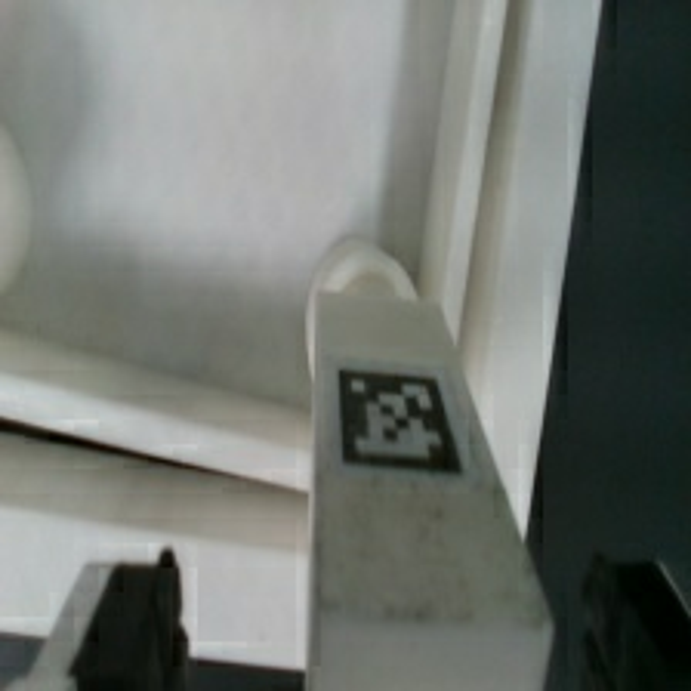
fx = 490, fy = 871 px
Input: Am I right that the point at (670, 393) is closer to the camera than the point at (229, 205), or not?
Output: No
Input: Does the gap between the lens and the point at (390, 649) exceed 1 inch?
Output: Yes
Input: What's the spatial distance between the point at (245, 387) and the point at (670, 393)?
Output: Around 6.2 inches
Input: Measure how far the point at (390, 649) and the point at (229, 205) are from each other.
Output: Around 4.2 inches
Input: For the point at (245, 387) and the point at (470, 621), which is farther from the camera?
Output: The point at (245, 387)
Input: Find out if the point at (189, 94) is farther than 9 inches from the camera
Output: No
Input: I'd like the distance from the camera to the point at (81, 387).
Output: Around 5.0 inches
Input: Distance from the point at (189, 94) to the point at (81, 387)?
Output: Around 2.2 inches
